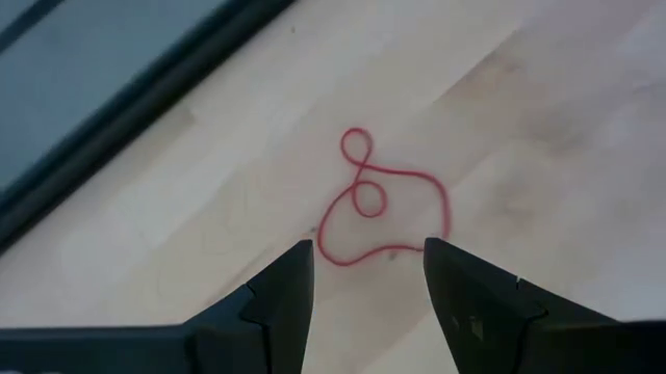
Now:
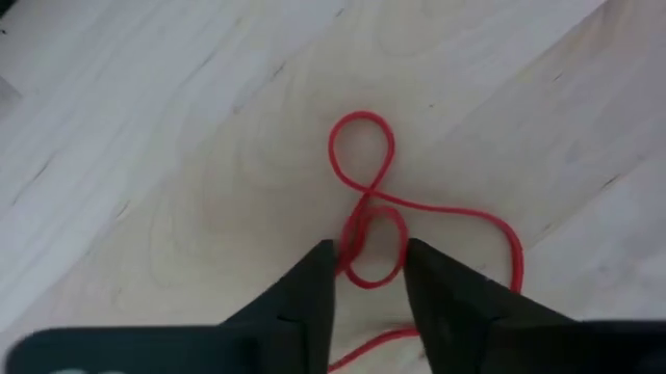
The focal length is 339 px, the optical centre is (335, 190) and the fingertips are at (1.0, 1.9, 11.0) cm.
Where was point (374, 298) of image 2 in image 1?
[371, 225]
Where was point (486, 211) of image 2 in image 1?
[423, 172]
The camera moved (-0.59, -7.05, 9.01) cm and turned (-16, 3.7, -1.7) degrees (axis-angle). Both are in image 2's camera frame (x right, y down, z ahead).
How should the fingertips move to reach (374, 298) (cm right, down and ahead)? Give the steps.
In image 1: (371, 225)
Lens distortion: small
With the camera's turn undone = (371, 225) rotated by (16, -3.7, 1.7) degrees = (349, 130)
Disparity in y = 130 - 298 = -168 px
Pixels from centre = 130 - 190 = -60 px
Depth = (focal length · move down - pixels from centre · move ahead) / disparity = (339 · (-7.05) - (-60) · 9.01) / (-168) = (-2389.95 - (-540.6)) / (-168) = -1849.35 / (-168) = 11.0 cm
Right of the camera = (x - centre x) · depth / focal length = (374 - 335) · 11.0 / 339 = 1.3 cm
Down from the camera = (y - centre y) · depth / focal length = (298 - 190) · 11.0 / 339 = 3.5 cm
Offset = (right, down, depth) - fingertips = (1.3, 3.5, 11.0) - (1.0, 1.9, 11.0) = (0.3, 1.6, 0.0) cm
Between the fingers? maybe
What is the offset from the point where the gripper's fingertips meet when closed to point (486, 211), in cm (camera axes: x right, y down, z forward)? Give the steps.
In image 1: (423, 172)
Lens distortion: small
With the camera's turn undone = (423, 172) rotated by (16, -3.7, 1.7) degrees = (406, 77)
Disparity in y = 77 - 211 = -134 px
Pixels from centre = 77 - 190 = -113 px
Depth = (focal length · move down - pixels from centre · move ahead) / disparity = (339 · (-7.05) - (-113) · 9.01) / (-134) = (-2389.95 - (-1018.13)) / (-134) = -1371.82 / (-134) = 10.2 cm
Right of the camera = (x - centre x) · depth / focal length = (486 - 335) · 10.2 / 339 = 4.5 cm
Down from the camera = (y - centre y) · depth / focal length = (211 - 190) · 10.2 / 339 = 0.6 cm
Offset = (right, down, depth) - fingertips = (4.5, 0.6, 10.2) - (1.0, 1.9, 11.0) = (3.5, -1.3, -0.8) cm
Between the fingers? maybe
